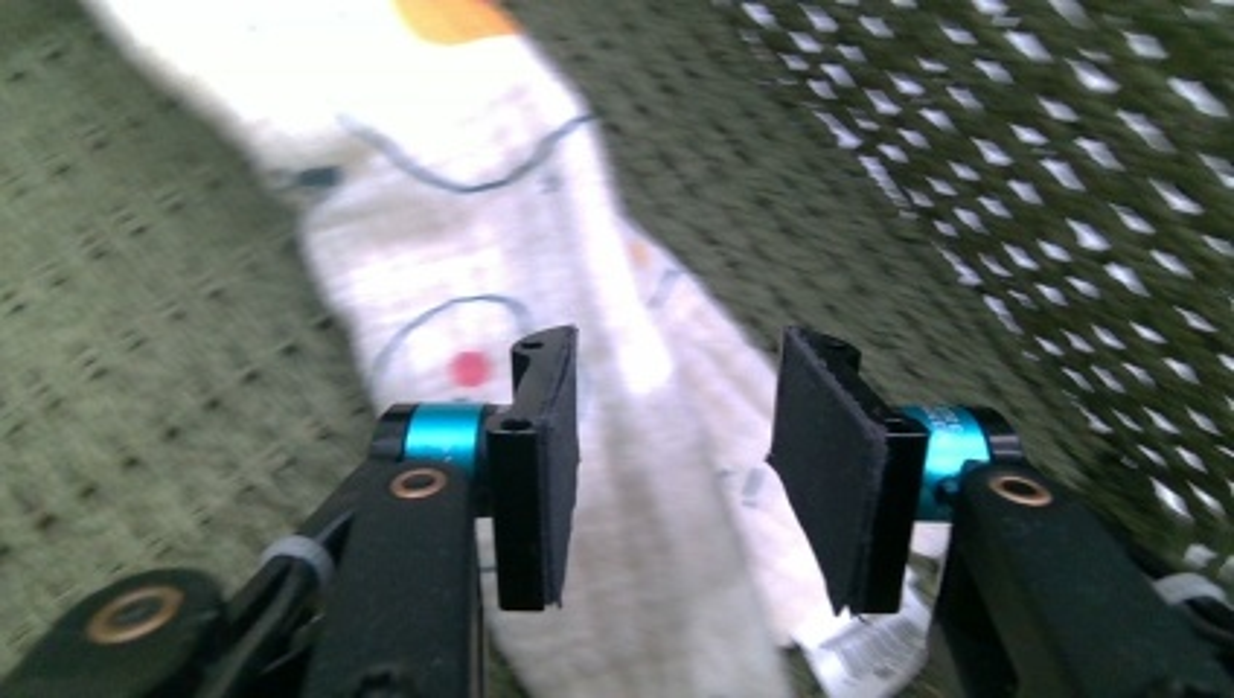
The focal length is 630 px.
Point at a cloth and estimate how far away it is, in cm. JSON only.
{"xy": [400, 114], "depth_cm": 16.9}
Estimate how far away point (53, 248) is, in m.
0.15
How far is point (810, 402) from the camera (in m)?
0.09
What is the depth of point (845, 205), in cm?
18.1
